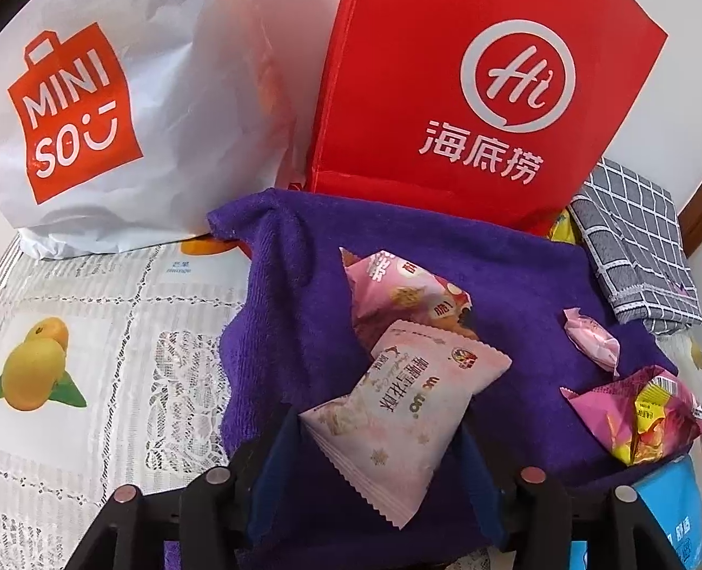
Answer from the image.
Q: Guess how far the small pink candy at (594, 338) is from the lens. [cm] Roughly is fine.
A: 20 cm
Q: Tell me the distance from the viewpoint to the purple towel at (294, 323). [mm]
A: 178 mm
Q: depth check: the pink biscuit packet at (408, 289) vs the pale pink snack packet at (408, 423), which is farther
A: the pink biscuit packet
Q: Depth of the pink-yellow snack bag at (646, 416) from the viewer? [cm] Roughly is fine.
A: 12 cm
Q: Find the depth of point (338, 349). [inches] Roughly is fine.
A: 7 in
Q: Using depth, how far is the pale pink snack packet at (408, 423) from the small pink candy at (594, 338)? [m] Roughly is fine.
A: 0.20 m
